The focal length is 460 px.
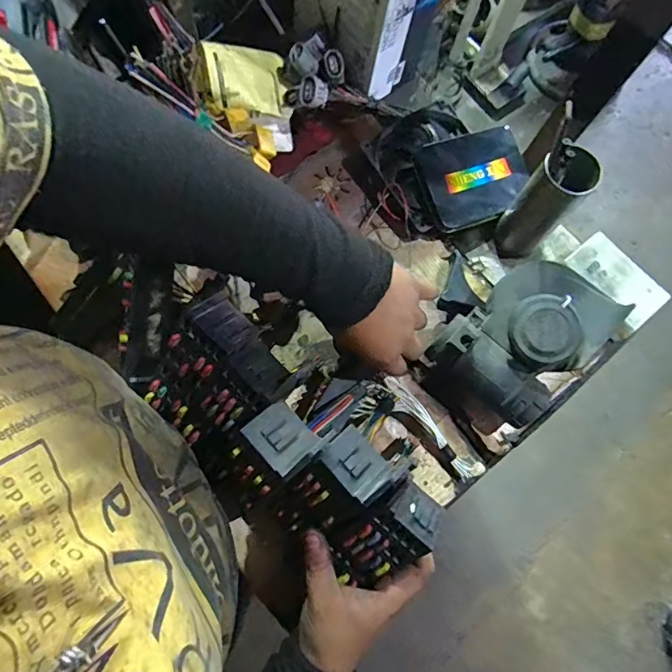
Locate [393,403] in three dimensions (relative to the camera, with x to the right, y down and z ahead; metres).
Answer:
(0.054, 0.064, 0.437)

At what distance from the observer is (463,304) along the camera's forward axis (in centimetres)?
47.4

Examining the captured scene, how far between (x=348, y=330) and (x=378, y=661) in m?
1.206

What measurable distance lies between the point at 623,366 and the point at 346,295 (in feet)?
4.480

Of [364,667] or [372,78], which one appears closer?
[372,78]

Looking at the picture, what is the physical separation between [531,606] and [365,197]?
1.186 m

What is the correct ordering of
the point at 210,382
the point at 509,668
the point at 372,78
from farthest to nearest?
the point at 509,668, the point at 372,78, the point at 210,382

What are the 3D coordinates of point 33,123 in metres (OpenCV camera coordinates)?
(-0.115, -0.080, 0.176)

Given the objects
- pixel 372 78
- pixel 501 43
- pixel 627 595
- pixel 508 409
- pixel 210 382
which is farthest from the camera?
pixel 501 43

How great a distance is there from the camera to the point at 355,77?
51.6 cm

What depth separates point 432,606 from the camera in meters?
1.235

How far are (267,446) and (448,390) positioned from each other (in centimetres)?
23.7

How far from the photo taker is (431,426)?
0.448m

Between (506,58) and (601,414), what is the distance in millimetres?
1286

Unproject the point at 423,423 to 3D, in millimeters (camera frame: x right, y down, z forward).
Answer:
(84, 84, 448)

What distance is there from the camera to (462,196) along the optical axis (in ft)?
1.638

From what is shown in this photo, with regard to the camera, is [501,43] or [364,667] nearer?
[364,667]

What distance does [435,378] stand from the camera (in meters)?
0.477

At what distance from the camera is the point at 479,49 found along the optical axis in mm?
1472

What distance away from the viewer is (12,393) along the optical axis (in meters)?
0.195

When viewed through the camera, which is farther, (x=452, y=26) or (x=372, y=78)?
(x=452, y=26)

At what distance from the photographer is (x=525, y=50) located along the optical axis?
1659 millimetres

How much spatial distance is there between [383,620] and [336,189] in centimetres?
41.8
